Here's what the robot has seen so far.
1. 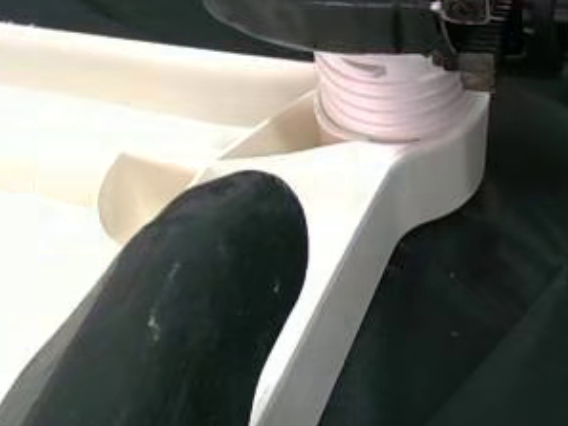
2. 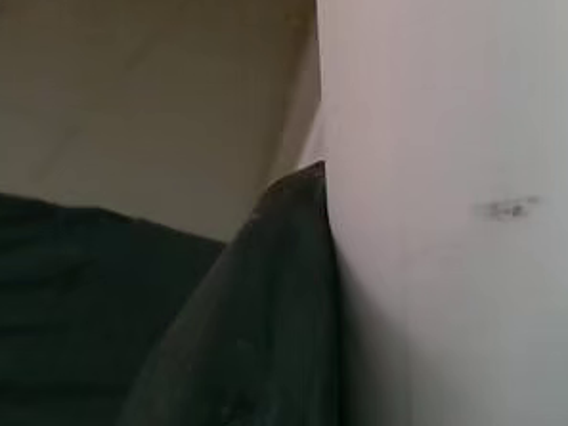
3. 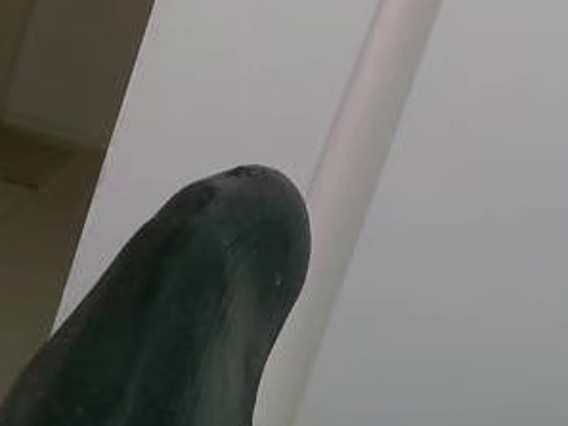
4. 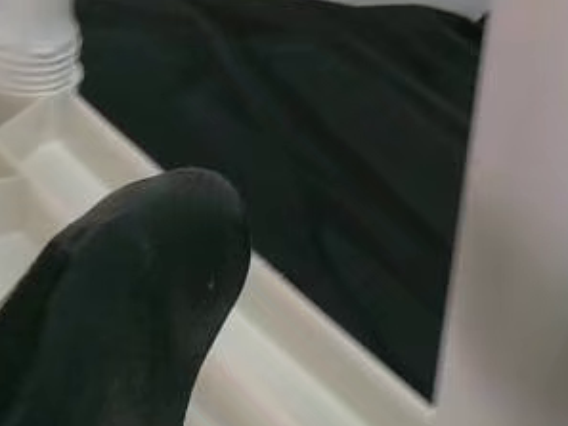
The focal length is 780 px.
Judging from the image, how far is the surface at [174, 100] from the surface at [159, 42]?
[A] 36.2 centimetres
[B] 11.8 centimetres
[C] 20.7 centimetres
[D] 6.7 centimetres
D
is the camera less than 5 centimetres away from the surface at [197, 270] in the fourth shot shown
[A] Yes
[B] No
B
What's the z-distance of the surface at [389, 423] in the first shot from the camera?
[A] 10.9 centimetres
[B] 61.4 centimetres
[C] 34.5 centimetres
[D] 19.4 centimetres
D
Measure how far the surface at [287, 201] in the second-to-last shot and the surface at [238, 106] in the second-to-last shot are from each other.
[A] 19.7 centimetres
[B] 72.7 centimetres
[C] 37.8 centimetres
C
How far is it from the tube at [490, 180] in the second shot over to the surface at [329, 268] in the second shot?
1.8 centimetres.
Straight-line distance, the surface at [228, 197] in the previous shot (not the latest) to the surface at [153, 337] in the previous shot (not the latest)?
2.2 centimetres.
